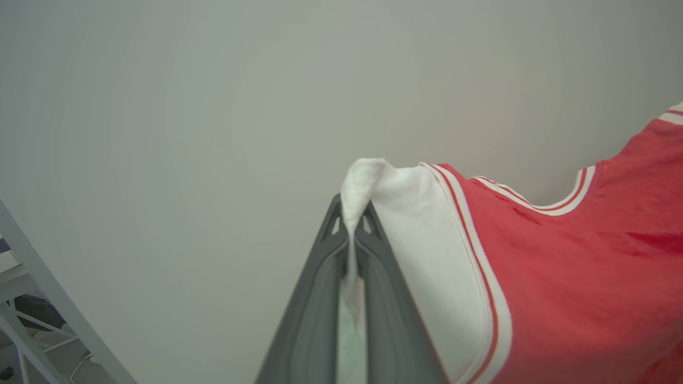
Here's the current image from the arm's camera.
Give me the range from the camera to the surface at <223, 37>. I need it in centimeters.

26.6

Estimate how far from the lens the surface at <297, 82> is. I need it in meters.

0.284

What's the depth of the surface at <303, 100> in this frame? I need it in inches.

11.4

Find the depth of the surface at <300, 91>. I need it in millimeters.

286

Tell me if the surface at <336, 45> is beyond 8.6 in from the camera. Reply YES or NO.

YES

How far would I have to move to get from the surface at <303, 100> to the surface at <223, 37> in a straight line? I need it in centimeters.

10.3

